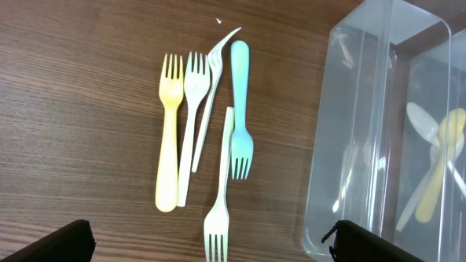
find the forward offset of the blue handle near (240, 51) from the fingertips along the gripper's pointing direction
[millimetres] 237 mm
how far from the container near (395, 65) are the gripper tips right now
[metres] 0.394 m
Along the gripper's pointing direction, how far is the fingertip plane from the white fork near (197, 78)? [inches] 7.8 in
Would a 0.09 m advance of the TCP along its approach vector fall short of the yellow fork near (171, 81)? Yes
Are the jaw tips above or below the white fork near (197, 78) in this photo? Below
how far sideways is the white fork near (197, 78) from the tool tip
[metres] Left by 0.018 m
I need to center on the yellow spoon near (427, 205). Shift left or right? Right
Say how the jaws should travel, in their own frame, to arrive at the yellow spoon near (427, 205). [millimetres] Right by 288 mm; down by 155 mm; forward by 199 mm
